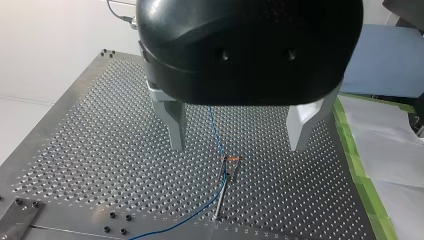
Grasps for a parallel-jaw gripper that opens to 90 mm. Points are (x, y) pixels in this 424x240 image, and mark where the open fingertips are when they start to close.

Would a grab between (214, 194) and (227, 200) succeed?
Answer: Yes

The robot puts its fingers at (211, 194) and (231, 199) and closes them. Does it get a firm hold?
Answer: Yes

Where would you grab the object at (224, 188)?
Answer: [[213, 194], [228, 200]]

